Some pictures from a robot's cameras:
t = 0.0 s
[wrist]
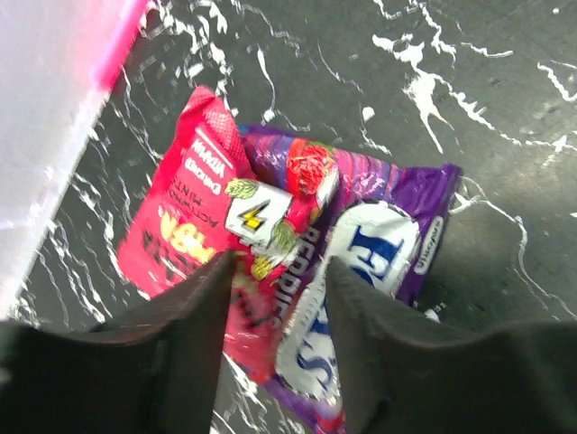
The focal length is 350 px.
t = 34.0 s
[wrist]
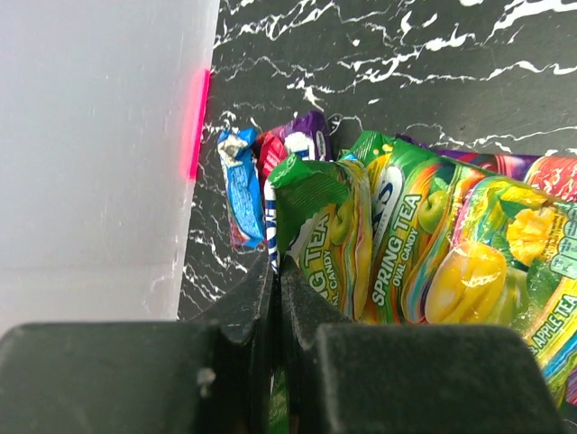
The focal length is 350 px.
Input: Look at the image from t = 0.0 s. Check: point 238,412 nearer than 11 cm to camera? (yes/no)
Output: no
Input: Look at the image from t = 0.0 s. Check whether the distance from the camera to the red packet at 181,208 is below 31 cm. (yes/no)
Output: yes
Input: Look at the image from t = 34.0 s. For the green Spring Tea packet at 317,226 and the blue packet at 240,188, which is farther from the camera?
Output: blue packet
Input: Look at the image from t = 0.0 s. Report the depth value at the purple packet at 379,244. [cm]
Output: 12.7
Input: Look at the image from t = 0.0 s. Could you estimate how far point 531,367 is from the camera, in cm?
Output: 3.4
